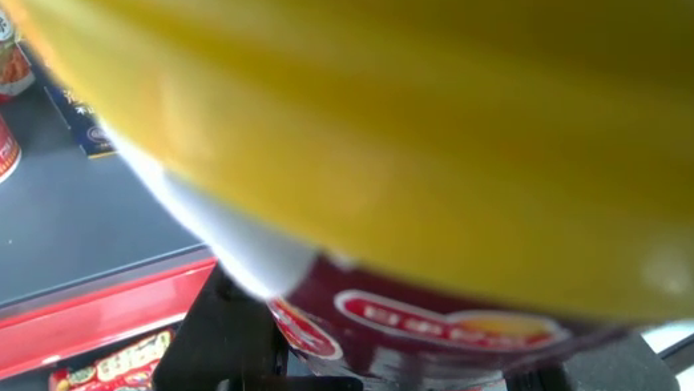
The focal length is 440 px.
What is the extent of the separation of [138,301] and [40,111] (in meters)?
0.203

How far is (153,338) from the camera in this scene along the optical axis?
0.589 meters

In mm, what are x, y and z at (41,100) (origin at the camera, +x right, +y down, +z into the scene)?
(-263, -82, 378)

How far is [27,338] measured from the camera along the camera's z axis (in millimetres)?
273

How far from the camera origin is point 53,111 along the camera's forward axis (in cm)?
37.1

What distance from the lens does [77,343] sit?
0.937 ft

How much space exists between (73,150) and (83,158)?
13mm

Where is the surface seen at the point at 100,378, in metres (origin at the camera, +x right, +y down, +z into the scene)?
(-0.311, 0.231, 0.554)

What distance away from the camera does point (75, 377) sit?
55.5 centimetres

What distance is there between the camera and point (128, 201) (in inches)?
12.53

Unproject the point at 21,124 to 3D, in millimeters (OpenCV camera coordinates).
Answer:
(-266, -58, 358)

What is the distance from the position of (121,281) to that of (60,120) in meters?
0.170

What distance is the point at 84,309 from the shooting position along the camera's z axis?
279mm

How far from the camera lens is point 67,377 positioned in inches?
21.83

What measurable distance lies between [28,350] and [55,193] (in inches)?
4.29

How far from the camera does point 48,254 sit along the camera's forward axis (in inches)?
11.42

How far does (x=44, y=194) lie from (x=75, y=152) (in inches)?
1.68
